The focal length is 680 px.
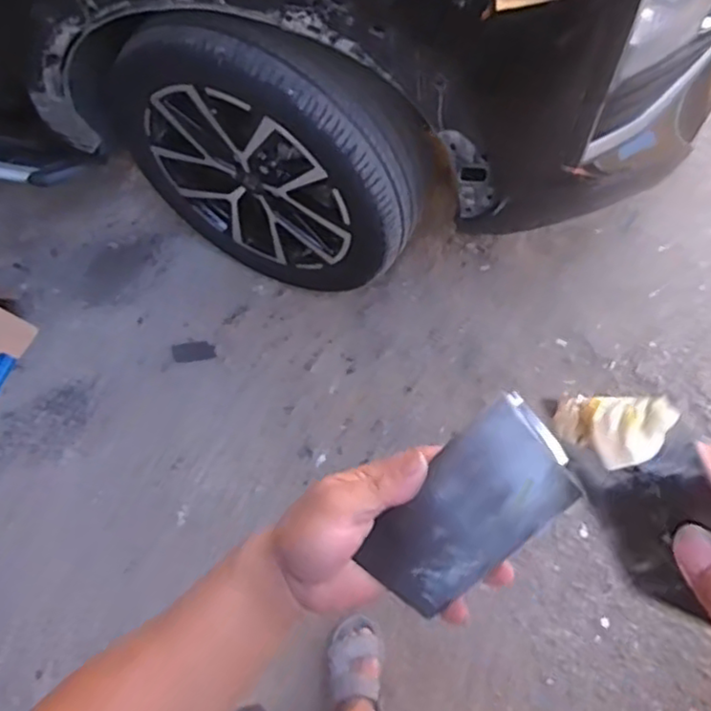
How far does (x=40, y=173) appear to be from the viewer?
5.754ft

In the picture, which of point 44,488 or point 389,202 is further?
point 44,488

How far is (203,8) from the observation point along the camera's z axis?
3.697ft

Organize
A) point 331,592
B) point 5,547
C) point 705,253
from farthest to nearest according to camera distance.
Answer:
point 705,253 → point 5,547 → point 331,592

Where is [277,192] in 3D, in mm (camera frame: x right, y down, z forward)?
(-175, -366, 1529)

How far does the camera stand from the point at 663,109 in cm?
140.5

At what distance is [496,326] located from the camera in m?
1.701

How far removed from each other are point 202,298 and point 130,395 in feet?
1.095

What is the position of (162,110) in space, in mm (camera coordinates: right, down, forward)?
(-409, -521, 1448)

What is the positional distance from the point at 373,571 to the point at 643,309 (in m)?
1.476

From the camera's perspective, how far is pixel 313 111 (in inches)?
48.29

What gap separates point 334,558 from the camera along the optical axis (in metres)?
0.392

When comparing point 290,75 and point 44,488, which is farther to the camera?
point 44,488

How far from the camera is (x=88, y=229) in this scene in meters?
1.945

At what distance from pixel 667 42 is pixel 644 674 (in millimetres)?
1184

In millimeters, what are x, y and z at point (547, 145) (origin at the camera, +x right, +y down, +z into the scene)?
(353, -386, 1255)

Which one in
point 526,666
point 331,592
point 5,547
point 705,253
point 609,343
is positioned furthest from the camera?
point 705,253

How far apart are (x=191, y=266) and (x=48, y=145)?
0.461 meters

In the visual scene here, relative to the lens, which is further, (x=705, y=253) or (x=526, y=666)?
(x=705, y=253)

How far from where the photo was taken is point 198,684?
0.403m

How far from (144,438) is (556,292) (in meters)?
1.088

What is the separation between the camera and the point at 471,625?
1.385m

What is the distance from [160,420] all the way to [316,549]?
132.0cm
